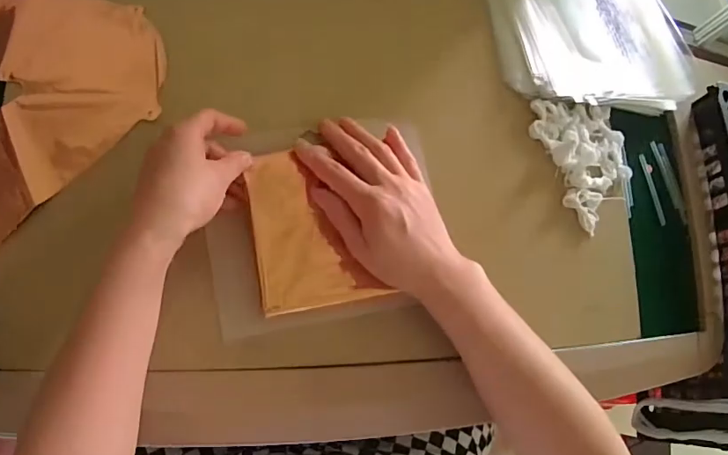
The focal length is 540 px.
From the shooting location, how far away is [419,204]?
416 millimetres

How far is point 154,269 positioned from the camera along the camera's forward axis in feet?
1.015

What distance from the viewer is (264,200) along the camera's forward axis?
40.7 centimetres

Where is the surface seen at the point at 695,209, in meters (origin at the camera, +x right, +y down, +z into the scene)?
(0.386, -0.028, 0.543)

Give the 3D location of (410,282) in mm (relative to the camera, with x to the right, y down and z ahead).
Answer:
(34, 40, 395)

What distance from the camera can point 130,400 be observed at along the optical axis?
309mm

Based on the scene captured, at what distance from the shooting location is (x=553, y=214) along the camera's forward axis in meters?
0.491

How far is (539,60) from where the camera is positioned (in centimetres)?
51.5

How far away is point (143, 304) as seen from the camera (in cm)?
30.7

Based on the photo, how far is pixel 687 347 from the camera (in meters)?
0.499

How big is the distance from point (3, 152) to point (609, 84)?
59.0 centimetres

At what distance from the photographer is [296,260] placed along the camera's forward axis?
1.342 feet

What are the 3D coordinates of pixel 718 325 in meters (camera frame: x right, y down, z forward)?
(0.412, 0.101, 0.520)
